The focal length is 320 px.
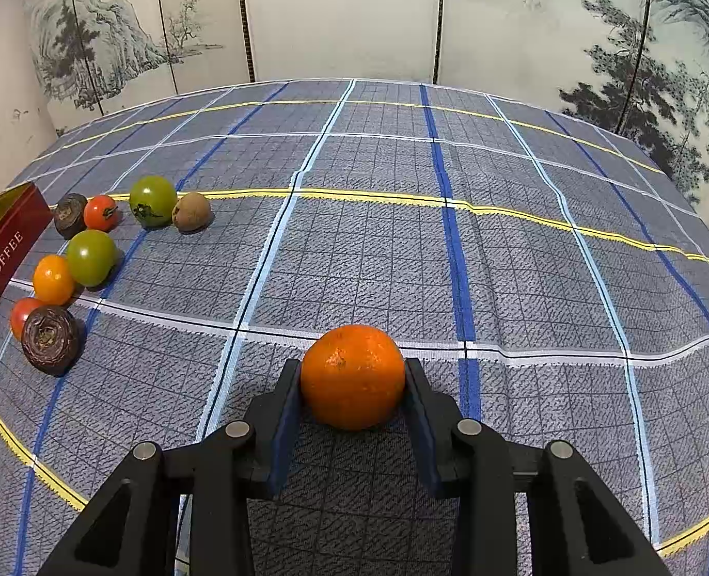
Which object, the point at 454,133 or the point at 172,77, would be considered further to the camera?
the point at 172,77

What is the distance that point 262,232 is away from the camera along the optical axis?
0.183 m

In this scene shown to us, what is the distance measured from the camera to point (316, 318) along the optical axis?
0.146 metres

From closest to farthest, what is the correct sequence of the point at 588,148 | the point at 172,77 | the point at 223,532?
the point at 223,532
the point at 588,148
the point at 172,77

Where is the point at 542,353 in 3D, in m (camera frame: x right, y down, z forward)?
(0.090, 0.031, 0.130)

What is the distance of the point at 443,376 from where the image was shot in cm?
12.6

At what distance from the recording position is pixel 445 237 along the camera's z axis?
0.590 ft

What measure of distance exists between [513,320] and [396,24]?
774 millimetres

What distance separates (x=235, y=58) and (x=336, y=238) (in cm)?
87.8

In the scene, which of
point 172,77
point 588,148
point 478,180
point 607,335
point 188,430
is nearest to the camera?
point 188,430

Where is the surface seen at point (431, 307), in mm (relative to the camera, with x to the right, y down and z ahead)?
(37, 9, 148)

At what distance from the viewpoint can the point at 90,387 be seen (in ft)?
0.381

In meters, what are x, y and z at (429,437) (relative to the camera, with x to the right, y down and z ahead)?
(0.020, 0.040, 0.076)

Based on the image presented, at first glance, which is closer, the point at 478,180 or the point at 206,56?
the point at 478,180

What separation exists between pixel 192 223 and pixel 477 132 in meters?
0.286

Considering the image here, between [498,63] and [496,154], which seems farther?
[498,63]

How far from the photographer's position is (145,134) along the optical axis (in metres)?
0.330

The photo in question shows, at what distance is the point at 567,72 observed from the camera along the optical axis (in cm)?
48.8

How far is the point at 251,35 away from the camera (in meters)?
0.611

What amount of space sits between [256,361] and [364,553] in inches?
3.57

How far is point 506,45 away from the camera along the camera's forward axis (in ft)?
1.699

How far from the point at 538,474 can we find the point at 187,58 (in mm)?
1263

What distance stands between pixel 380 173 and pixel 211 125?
0.239 meters
